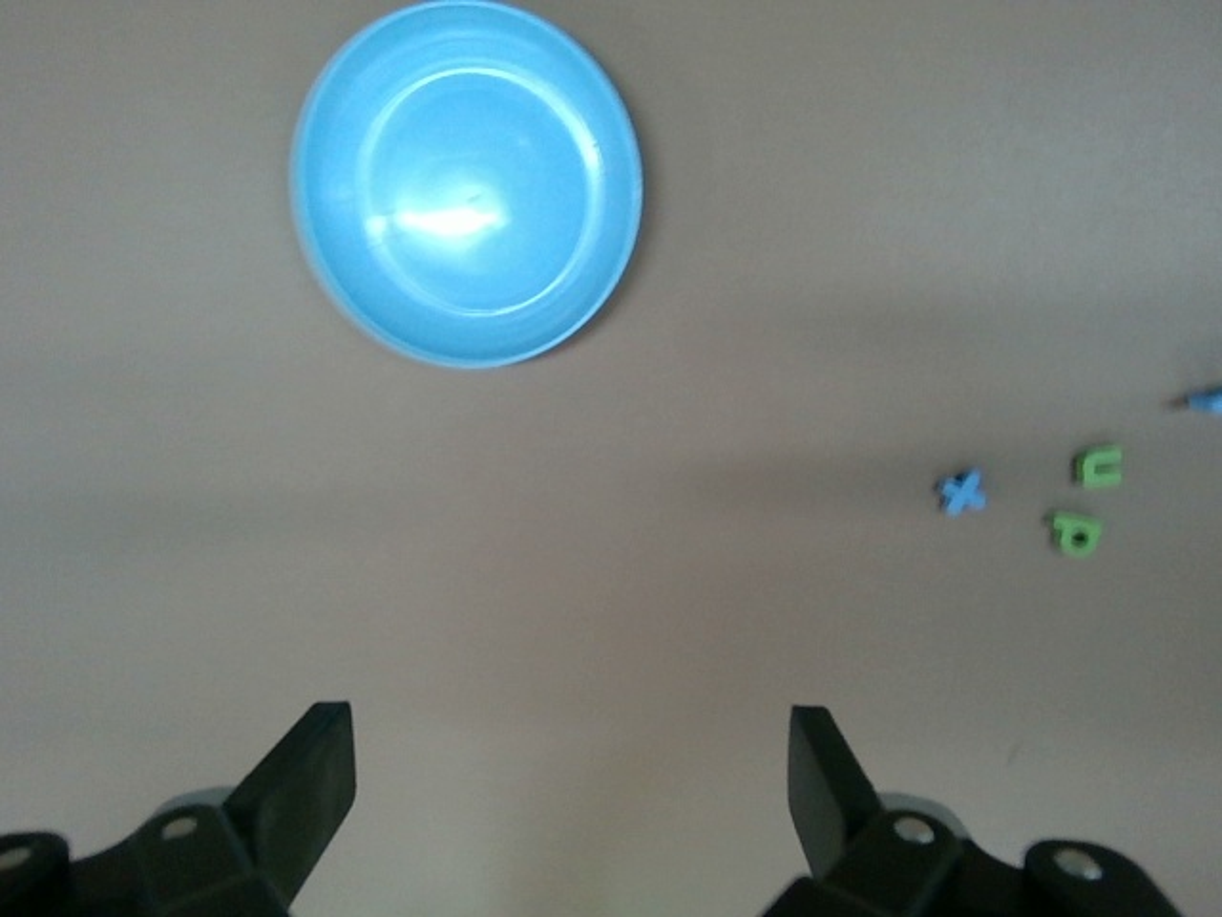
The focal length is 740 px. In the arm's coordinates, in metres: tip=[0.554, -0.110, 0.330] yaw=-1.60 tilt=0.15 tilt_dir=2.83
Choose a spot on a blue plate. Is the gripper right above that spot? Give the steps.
Blue plate: pixel (464, 180)
Spot straight below the gripper: (620, 449)
Error right in the picture ≈ -0.089 m
Error up in the picture ≈ 0.165 m
Picture right, in the arm's axes = (cos(yaw), sin(yaw)) = (cos(-1.60), sin(-1.60)) = (-0.029, -1.000)
Picture up, in the arm's axes = (-sin(yaw), cos(yaw)) = (1.000, -0.029)
Move = error right × picture right + error up × picture up = -0.089 × (-0.029, -1.000) + 0.165 × (1.000, -0.029) = (0.168, 0.084) m
Goal = tip + move = (0.554, -0.110) + (0.168, 0.084) = (0.722, -0.026) m
Distance to move = √(0.168² + 0.084²) = 0.188 m
Lined up (within 0.02 m)? 0.188 ≥ 0.02, so no
